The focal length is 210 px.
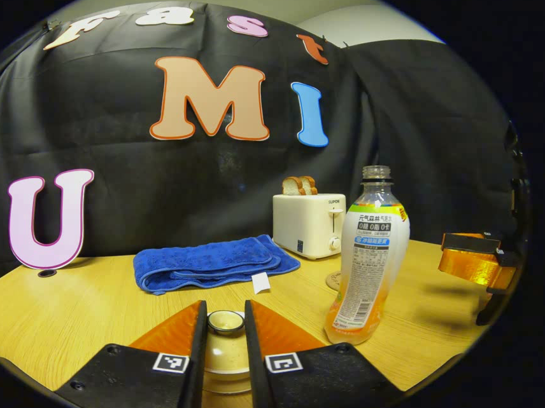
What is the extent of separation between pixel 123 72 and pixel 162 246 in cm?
59.2

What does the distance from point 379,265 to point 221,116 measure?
54.0 centimetres

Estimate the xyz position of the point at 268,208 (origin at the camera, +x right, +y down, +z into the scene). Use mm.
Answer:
(-12, 17, 633)

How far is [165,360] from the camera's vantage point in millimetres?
50

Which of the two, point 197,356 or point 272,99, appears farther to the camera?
point 272,99

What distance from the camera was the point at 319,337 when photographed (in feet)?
0.58

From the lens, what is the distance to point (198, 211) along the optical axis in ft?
1.74

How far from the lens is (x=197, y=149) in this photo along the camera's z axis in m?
0.49

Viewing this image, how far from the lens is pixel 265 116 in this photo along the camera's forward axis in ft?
1.92

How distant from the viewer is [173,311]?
0.721 ft

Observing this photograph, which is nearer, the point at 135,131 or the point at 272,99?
the point at 135,131

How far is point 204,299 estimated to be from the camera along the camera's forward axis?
0.27m

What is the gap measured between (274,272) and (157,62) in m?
0.68

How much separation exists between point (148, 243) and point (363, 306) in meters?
0.52

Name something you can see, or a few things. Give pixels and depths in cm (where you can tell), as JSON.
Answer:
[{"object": "bench", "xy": [74, 311], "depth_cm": 14.4}, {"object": "teacup", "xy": [227, 361], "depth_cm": 12.1}, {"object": "lid knob", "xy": [225, 321]}]

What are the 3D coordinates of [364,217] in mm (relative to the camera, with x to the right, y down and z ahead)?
(74, 11, 151)

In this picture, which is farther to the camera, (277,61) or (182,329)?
(277,61)

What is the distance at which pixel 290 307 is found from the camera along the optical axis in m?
0.25
